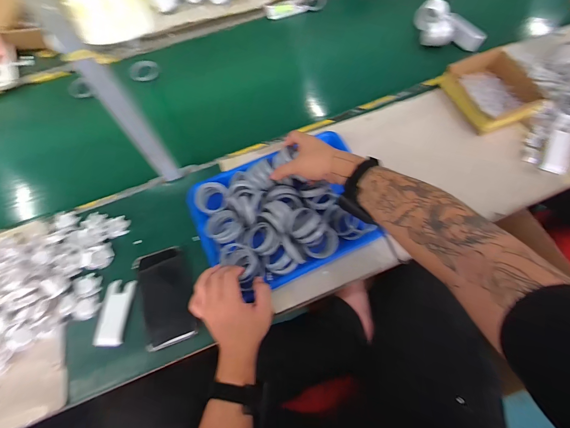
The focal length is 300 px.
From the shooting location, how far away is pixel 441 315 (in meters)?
0.660

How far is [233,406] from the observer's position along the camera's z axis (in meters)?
0.420

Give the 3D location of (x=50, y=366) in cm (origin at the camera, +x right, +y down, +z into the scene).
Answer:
(-39.2, 25.5, 50.3)

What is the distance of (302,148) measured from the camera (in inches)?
21.05

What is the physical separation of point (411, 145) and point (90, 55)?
68.0 cm

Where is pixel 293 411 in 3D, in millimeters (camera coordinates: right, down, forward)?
(19, 425, 645)

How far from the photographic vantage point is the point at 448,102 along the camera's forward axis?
2.233 ft

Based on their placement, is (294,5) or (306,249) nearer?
(306,249)

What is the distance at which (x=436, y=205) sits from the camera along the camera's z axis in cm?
35.1

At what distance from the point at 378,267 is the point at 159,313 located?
406 mm

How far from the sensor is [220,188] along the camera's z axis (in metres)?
0.573

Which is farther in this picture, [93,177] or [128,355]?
[93,177]

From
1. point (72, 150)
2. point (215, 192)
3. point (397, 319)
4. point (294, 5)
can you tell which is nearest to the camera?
point (215, 192)

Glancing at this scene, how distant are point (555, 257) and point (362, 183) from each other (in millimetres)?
677

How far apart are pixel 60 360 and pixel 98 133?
964 mm

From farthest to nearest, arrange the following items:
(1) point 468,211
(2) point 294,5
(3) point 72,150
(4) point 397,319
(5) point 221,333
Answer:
1. (3) point 72,150
2. (2) point 294,5
3. (4) point 397,319
4. (5) point 221,333
5. (1) point 468,211

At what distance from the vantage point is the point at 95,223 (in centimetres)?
57.9

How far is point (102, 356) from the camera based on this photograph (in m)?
0.505

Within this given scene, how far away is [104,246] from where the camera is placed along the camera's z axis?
1.820 ft

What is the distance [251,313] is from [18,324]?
40.2 centimetres

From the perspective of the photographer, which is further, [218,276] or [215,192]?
[215,192]

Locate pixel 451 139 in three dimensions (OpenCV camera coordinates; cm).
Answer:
(40.0, -17.9, 70.2)

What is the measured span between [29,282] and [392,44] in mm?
1101
